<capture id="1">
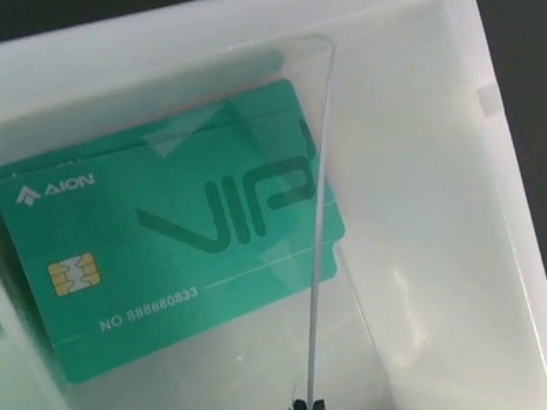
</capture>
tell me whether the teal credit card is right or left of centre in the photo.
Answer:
left
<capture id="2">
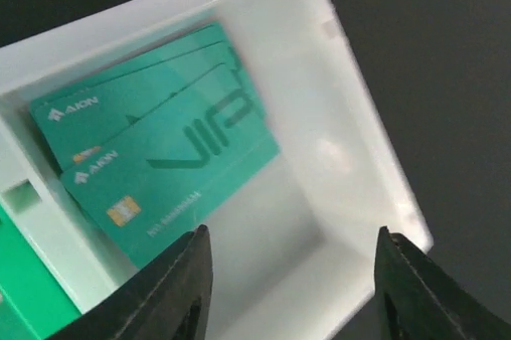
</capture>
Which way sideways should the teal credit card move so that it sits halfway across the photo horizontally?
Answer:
right
